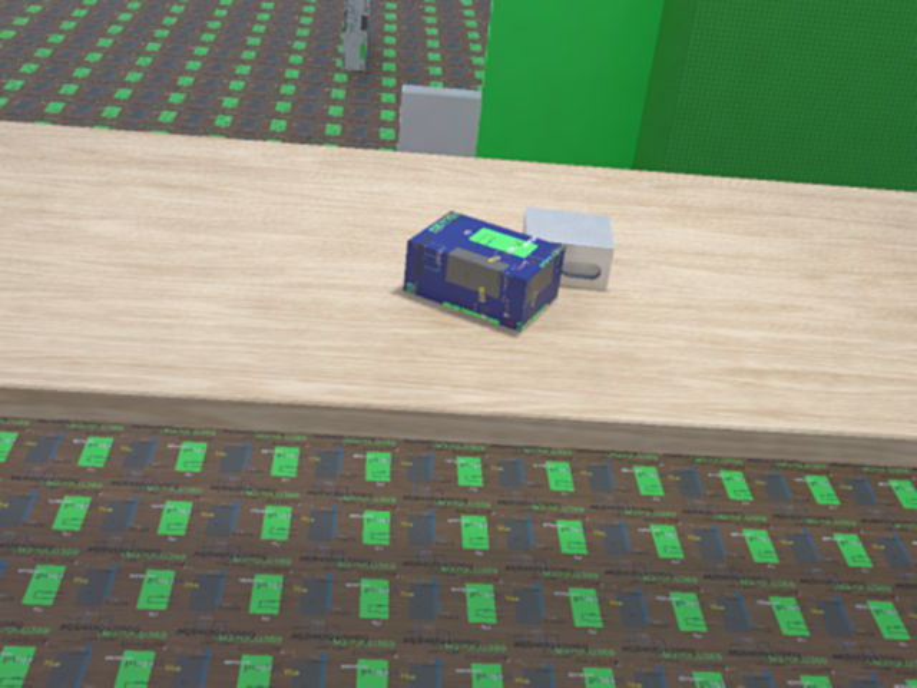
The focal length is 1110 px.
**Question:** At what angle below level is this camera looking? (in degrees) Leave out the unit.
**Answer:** 31

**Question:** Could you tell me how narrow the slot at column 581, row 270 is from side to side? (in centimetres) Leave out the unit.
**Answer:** 1.6

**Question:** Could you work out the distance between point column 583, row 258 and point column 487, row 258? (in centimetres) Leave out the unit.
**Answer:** 10.9

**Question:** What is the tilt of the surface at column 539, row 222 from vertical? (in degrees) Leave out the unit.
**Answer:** 90

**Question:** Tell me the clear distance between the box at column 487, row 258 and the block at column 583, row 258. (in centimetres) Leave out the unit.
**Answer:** 0.5

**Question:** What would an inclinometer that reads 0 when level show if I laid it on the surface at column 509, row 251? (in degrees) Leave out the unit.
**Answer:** 0

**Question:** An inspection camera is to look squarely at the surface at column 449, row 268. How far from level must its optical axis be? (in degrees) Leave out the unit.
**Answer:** 0

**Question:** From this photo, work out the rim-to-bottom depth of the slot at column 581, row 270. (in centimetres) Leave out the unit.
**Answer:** 0.9

